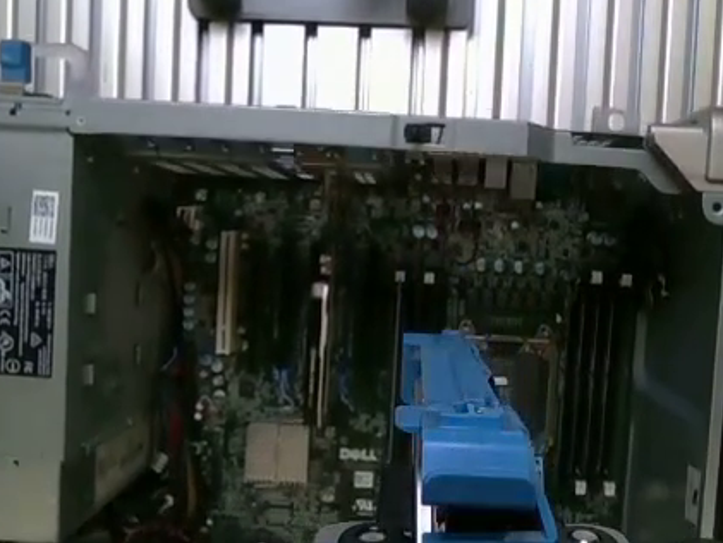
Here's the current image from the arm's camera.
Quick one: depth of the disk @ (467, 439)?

12.9 centimetres

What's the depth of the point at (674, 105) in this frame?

48.6 centimetres

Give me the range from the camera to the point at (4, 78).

34.9 centimetres

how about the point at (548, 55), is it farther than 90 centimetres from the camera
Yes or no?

No

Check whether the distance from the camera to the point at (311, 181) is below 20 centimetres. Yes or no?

No

